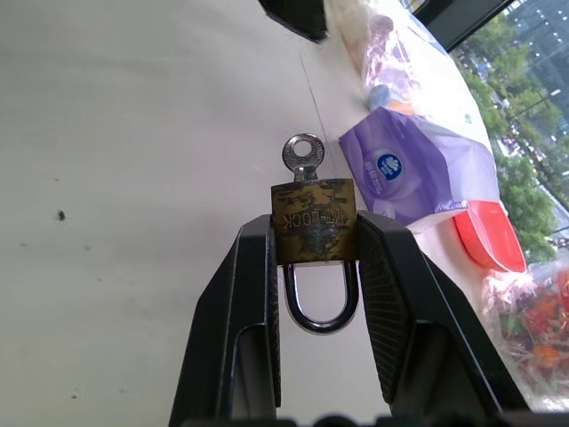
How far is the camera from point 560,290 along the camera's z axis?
349 mm

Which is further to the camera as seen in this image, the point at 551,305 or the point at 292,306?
the point at 551,305

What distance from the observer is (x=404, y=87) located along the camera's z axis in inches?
17.16

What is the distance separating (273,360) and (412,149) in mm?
278

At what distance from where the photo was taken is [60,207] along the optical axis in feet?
0.59

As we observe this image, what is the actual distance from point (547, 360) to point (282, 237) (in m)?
0.40

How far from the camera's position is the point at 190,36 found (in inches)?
12.44

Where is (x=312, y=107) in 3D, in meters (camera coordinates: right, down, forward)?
(0.039, -0.126, 0.416)

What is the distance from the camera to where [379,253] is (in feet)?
0.25

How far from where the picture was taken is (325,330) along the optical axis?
0.11m

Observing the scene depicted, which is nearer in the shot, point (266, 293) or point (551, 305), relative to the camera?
point (266, 293)

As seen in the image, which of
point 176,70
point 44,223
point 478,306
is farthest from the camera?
point 478,306

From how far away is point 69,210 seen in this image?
0.593 ft

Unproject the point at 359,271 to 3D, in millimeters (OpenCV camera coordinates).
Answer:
(22, 16, 95)

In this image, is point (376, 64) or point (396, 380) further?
point (376, 64)

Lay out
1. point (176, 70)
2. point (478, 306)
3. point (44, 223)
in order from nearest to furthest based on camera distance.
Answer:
1. point (44, 223)
2. point (176, 70)
3. point (478, 306)

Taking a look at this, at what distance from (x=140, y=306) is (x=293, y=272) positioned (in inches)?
4.50

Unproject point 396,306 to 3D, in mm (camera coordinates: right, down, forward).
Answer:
(22, 18, 66)

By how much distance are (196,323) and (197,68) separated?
0.942ft

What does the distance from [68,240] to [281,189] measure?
130 millimetres

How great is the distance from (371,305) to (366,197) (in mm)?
271

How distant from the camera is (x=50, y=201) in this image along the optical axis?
17.7 cm

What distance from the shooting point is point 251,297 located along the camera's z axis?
6.5cm
